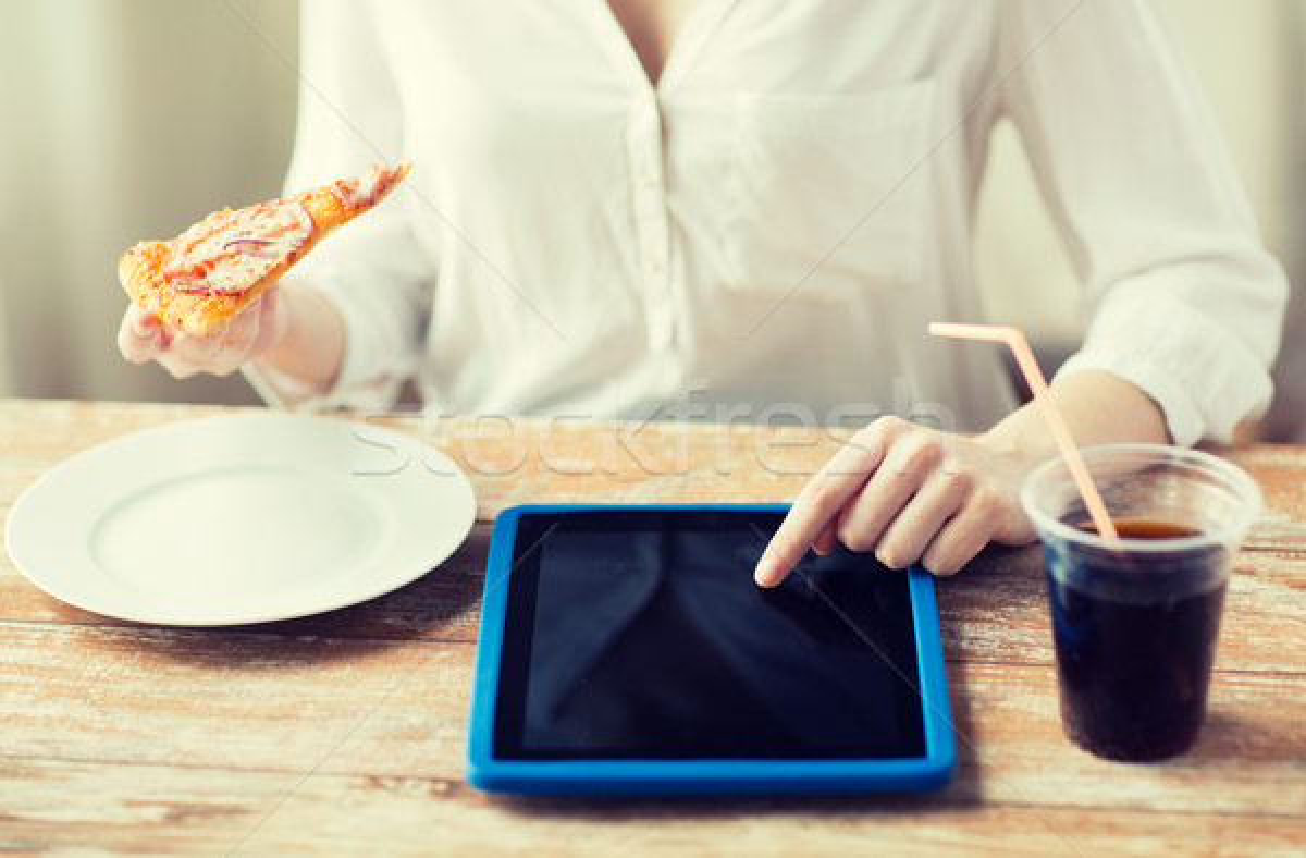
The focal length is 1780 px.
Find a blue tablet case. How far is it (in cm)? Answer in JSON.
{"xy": [701, 763], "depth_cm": 70.4}
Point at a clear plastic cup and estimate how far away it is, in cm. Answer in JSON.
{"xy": [1139, 591], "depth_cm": 68.6}
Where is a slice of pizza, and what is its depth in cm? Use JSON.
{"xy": [242, 251], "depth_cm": 93.5}
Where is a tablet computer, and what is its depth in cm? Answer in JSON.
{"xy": [699, 658], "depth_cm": 76.4}
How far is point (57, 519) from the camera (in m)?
0.886
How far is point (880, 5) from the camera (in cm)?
111.3
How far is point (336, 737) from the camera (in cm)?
74.7
